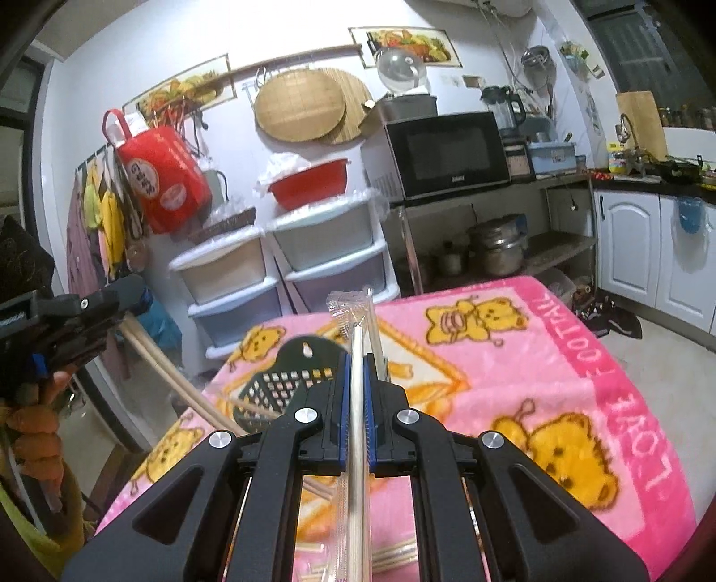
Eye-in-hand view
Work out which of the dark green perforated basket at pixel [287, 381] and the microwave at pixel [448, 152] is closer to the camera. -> The dark green perforated basket sits closer.
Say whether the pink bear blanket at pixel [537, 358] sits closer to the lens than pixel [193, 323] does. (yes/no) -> yes
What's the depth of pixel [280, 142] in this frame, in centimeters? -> The camera is 98.4 cm from pixel [280, 142].
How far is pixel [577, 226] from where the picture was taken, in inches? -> It's 46.0 in away.
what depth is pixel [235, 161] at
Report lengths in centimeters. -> Somewhere near 96.5 cm.
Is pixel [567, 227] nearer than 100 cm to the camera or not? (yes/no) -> no
